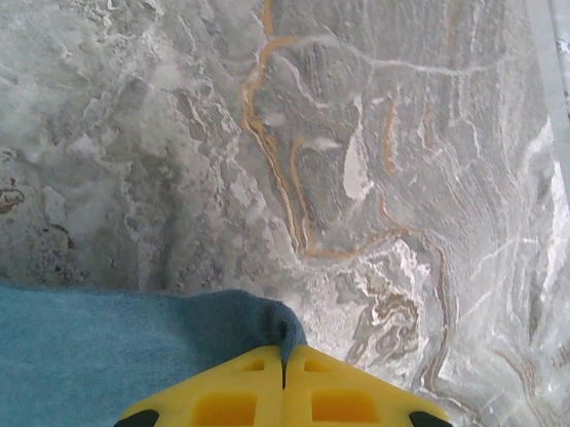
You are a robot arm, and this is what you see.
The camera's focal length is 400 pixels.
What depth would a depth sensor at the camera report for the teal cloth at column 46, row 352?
12.9 cm
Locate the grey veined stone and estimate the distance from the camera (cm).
column 354, row 126, 15.7 cm
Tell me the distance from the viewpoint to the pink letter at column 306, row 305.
I can't answer that: there isn't a pink letter in the photo.
